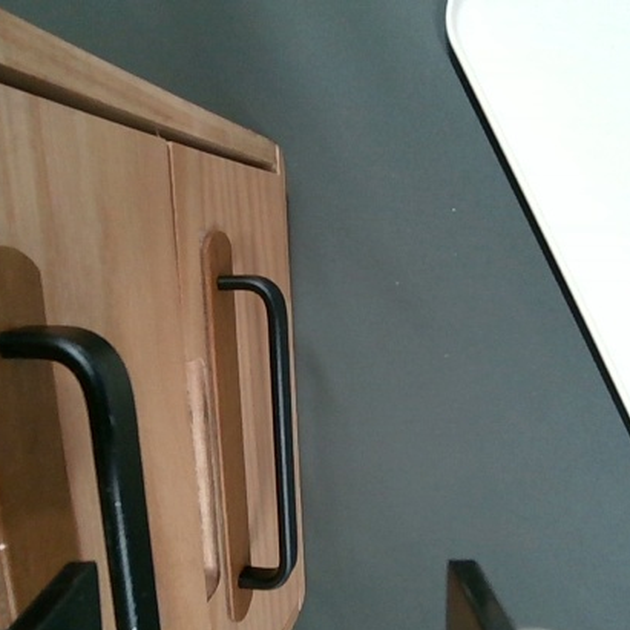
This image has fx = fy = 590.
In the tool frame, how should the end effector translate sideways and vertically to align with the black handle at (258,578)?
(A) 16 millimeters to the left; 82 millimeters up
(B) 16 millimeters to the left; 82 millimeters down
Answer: B
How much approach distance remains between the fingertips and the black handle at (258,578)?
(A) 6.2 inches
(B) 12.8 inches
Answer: A
